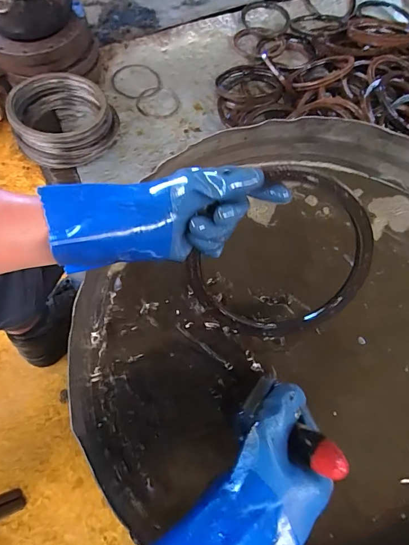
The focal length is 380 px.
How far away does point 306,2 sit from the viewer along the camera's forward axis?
1.239 meters

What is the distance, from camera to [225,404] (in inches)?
18.10

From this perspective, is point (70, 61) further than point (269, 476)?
Yes

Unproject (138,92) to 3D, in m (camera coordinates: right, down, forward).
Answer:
(-0.175, -0.477, 0.985)

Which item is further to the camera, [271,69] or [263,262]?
[271,69]

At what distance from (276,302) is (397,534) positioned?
0.270m

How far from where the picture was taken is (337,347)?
0.509 meters

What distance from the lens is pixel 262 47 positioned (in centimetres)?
110.4

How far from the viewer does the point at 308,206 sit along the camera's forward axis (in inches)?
22.38

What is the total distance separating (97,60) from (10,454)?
89.5 centimetres

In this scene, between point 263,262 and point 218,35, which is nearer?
point 263,262

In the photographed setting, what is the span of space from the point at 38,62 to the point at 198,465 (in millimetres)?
878

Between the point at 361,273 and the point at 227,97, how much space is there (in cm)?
72.0

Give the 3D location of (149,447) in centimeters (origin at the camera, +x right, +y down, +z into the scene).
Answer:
(-6.1, 19.2, 43.7)

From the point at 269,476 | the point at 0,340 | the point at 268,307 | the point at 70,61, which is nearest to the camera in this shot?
the point at 269,476

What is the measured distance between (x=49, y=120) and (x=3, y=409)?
65.6 centimetres

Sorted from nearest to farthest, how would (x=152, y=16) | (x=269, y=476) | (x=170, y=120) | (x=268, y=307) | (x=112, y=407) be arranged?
(x=269, y=476), (x=112, y=407), (x=268, y=307), (x=170, y=120), (x=152, y=16)

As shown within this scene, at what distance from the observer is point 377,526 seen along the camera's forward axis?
41.9 cm

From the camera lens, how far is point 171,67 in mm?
1049

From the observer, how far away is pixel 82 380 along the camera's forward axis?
0.444m

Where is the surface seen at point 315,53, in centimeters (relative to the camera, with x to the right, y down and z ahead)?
(32.5, -64.2, 108.6)

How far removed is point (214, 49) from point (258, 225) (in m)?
0.788

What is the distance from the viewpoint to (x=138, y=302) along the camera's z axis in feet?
1.625
